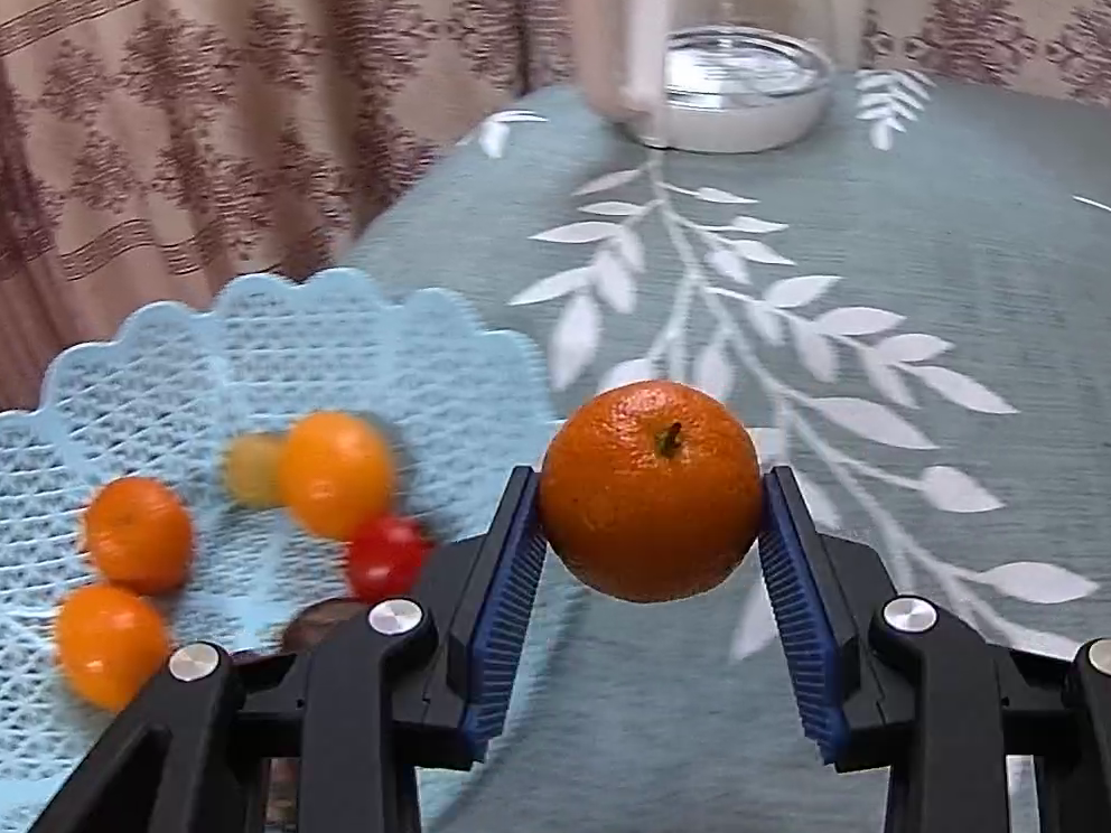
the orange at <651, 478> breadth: 4 centimetres.
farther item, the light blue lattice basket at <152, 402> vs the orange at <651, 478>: The light blue lattice basket.
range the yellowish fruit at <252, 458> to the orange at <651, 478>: 16 centimetres.
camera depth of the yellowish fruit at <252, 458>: 20 centimetres.
